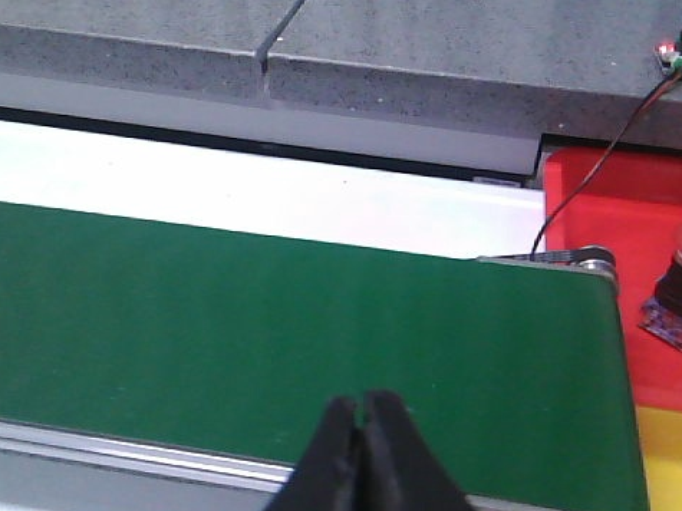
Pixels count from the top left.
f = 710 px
Q: depth of pixel (605, 49)
[a] 15.7 cm [b] 29.7 cm [c] 56.1 cm
A: c
Q: Hey, which is nearer the camera, pixel (16, 464) or pixel (361, 69)?
[a] pixel (361, 69) [b] pixel (16, 464)
A: b
Q: Need depth of pixel (272, 296) from the camera.
[a] 37.8 cm [b] 24.4 cm
A: a
Q: Between pixel (272, 296) and pixel (16, 464), what's the distance?
[a] 16.3 cm [b] 27.1 cm
A: a
Q: depth from camera for pixel (61, 39)
[a] 18.1 cm [b] 57.7 cm [c] 39.2 cm [d] 26.7 cm
A: b
Q: I want the one farther from the camera, pixel (19, 465) or pixel (127, 185).
[a] pixel (127, 185) [b] pixel (19, 465)
A: a
